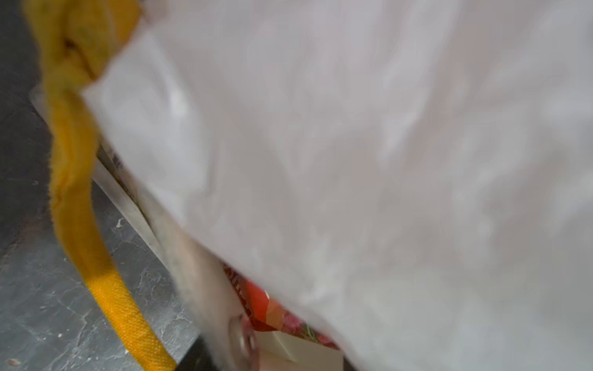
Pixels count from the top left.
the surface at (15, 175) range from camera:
18.0 cm.
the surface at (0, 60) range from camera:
19.0 cm.
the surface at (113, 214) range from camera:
21.5 cm.
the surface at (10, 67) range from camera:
19.3 cm.
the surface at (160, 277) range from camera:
22.8 cm.
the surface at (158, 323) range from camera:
21.8 cm.
